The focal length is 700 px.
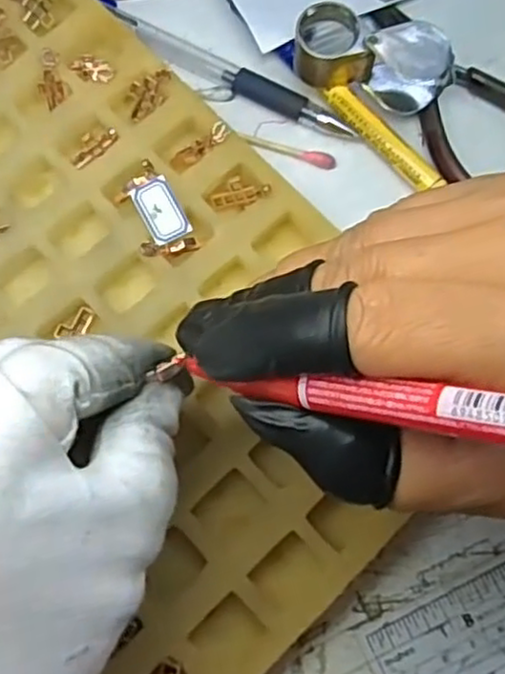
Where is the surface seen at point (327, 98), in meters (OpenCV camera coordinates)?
(0.029, -0.093, 0.267)

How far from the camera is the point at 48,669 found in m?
0.149

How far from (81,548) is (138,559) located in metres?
0.017

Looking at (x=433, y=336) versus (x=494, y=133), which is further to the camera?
(x=494, y=133)

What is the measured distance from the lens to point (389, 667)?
0.228 meters

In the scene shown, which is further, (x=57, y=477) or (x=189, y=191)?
(x=189, y=191)

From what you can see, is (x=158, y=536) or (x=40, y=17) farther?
(x=40, y=17)

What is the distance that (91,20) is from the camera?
0.838 ft

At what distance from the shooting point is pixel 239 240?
0.244m

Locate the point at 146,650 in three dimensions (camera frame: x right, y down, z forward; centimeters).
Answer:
(-3.1, 9.1, 21.4)

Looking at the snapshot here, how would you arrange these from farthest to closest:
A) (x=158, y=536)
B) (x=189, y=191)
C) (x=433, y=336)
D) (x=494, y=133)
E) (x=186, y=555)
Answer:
(x=494, y=133) → (x=189, y=191) → (x=186, y=555) → (x=158, y=536) → (x=433, y=336)

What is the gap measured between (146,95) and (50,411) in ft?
0.488

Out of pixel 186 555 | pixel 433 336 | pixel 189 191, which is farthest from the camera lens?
pixel 189 191

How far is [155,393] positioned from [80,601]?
52mm

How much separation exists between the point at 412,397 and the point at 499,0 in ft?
0.746

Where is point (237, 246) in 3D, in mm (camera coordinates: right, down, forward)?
(-6, -32, 244)

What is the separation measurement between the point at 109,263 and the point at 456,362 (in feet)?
0.470

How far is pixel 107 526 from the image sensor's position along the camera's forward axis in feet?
0.512

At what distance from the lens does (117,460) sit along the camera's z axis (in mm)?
166

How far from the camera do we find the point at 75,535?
150 mm

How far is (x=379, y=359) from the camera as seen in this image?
0.136m

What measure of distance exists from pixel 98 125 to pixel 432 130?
12.8cm

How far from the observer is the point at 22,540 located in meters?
0.140
